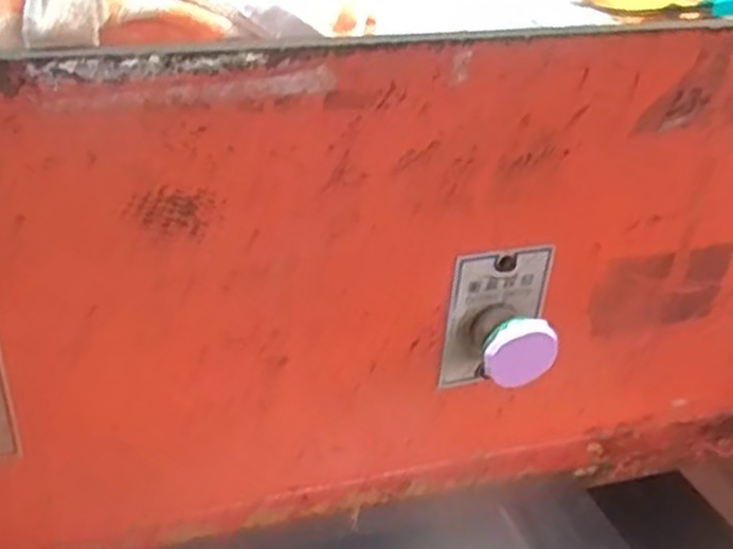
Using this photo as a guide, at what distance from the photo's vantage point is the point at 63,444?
406 mm

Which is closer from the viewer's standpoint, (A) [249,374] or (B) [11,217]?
(B) [11,217]

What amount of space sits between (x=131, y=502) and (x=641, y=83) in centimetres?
34.9

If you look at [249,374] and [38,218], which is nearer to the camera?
[38,218]

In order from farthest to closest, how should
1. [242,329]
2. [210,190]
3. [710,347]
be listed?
[710,347] → [242,329] → [210,190]

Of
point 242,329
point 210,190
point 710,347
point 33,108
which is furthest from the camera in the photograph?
point 710,347

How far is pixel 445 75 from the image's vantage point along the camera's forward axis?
1.223 feet

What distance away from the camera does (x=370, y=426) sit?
474 mm

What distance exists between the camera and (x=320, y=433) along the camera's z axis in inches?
18.18

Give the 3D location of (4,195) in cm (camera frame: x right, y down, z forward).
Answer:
(-15.3, -3.4, 32.3)

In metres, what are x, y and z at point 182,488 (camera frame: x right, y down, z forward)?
(-0.104, 0.120, 0.440)

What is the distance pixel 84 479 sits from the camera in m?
0.42

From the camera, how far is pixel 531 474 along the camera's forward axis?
0.53 m

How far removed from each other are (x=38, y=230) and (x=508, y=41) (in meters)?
0.23

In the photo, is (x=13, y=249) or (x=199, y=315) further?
(x=199, y=315)

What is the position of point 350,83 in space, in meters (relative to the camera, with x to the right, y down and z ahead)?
(-0.008, -0.086, 0.357)

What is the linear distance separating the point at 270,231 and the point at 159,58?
10.0 centimetres

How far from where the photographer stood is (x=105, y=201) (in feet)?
1.12

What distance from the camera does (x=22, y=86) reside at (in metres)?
0.30

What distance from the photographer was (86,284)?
359 millimetres

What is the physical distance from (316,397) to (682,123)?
245mm

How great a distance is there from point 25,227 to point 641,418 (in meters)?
0.42

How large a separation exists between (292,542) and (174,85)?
0.28 m
